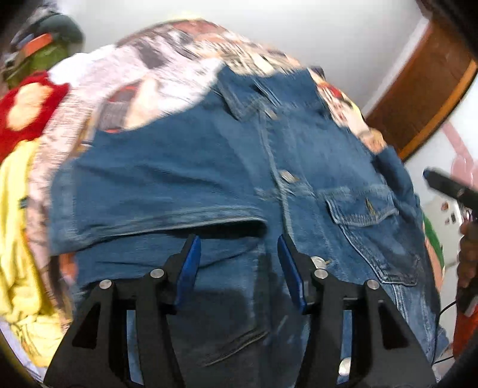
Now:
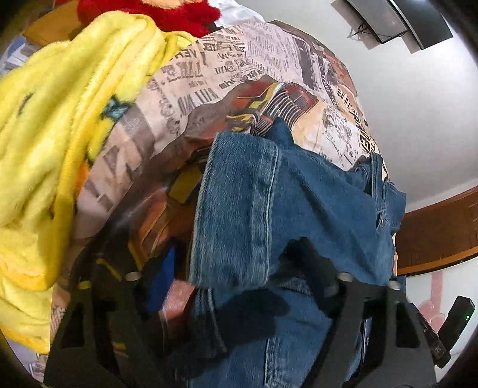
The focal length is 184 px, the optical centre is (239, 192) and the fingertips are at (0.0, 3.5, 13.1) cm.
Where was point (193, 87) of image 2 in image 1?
[49, 161]
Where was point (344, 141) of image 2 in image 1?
[188, 85]
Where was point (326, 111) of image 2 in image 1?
[159, 79]
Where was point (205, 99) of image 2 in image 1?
[58, 161]
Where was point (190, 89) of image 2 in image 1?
[48, 164]
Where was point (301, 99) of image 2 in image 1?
[127, 93]
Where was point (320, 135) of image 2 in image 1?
[156, 101]
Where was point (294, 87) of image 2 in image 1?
[118, 91]
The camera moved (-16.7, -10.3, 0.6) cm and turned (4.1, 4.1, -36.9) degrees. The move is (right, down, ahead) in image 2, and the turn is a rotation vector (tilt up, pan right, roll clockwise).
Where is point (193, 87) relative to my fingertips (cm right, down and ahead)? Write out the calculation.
Same point in image 1: (49, 161)
Lens distortion: too large to triangulate
Estimated depth ≈ 14.1 cm
Right of the camera ≈ -4.1 cm
Down from the camera ≈ -9.4 cm
From the fingertips = (right, down, depth) − fingertips = (-4.1, -9.4, 14.1) − (0.0, 3.5, 13.1) = (-4.1, -12.9, 1.0) cm
Would the fingertips close on that exact spot? no
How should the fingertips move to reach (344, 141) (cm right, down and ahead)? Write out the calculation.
Same point in image 1: (188, 85)
Lens distortion: too large to triangulate
Estimated depth ≈ 27.8 cm
Right of the camera ≈ 18.5 cm
Down from the camera ≈ -9.0 cm
From the fingertips = (right, down, depth) − fingertips = (18.5, -9.0, 27.8) − (0.0, 3.5, 13.1) = (18.5, -12.5, 14.7) cm
Would the fingertips close on that exact spot? no
